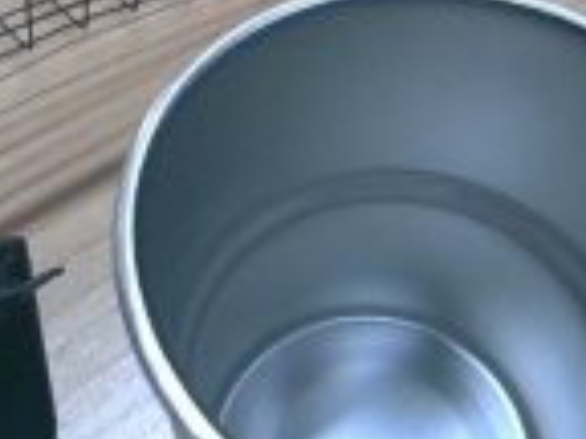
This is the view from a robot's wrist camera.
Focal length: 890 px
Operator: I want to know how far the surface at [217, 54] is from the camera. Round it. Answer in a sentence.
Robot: The depth is 11 centimetres.
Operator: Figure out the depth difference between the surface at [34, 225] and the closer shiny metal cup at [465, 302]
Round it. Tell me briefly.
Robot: Something like 3 centimetres.
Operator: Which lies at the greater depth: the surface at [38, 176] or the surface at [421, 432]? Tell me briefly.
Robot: The surface at [38, 176], by depth.
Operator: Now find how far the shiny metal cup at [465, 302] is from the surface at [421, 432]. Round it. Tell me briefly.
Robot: Looks like 3 centimetres.
